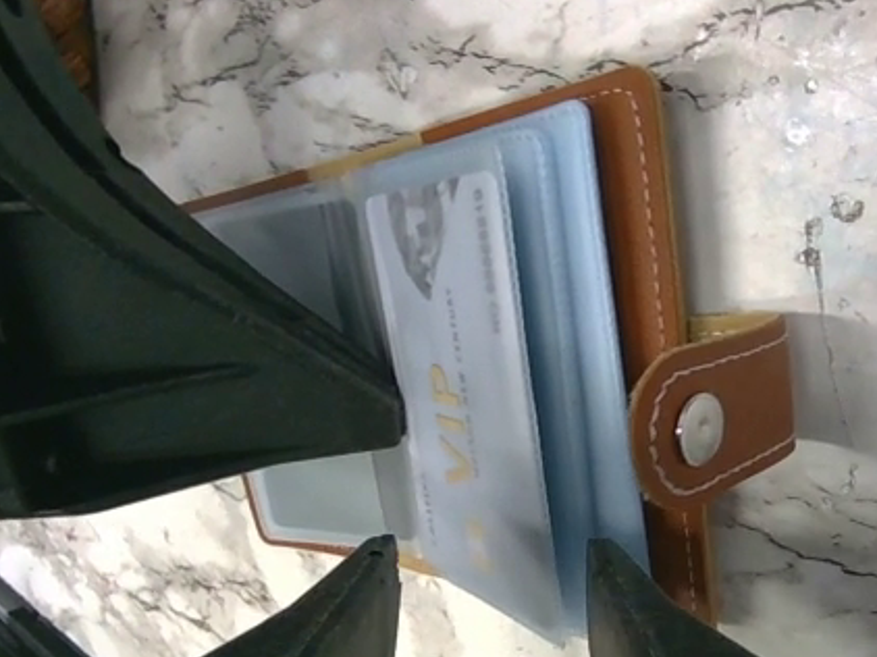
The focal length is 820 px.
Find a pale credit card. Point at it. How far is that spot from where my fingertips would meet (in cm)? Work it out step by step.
Where the fingertips would meet: at (489, 555), depth ~ 14.9 cm
Pale credit card: at (439, 235), depth ~ 15.5 cm
Ahead = object depth - fingertip depth = 15.5 - 14.9 = 0.6 cm
Right of the fingertips ~ -1.0 cm
Down from the fingertips ~ -6.0 cm
Distance = sqrt(ahead**2 + right**2 + down**2) = sqrt(0.6**2 + (-1.0)**2 + (-6.0)**2) = 6.1 cm
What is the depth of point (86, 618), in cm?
41.5
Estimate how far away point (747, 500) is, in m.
0.15
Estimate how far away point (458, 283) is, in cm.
15.4
